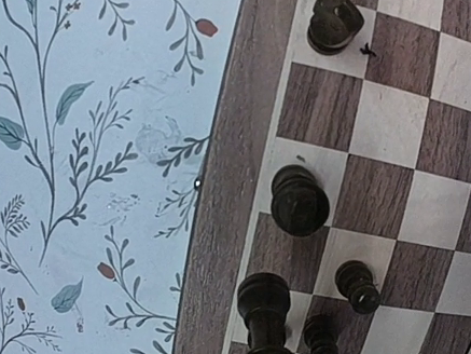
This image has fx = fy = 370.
Can I get the width of the dark pawn @ (356, 286)? Reply in plain English. The dark pawn @ (356, 286) is approximately 1.3cm in width.
camera to the chessboard @ (454, 146) distance pls
Reply in plain English. The image puts the chessboard @ (454, 146) at a depth of 14.2cm.
